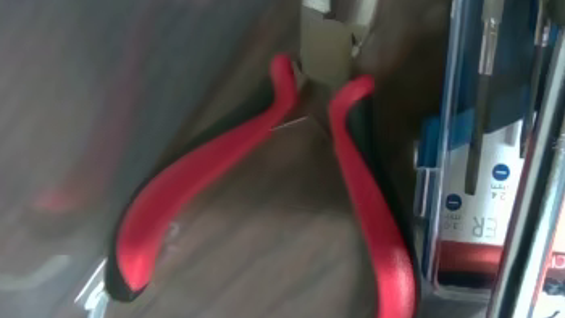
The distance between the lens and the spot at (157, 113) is 152mm.
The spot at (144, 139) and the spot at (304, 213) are 49mm apart.
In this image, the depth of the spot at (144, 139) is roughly 153mm.
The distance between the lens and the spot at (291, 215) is 149mm.
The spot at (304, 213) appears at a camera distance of 148mm.
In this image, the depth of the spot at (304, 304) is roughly 153mm.
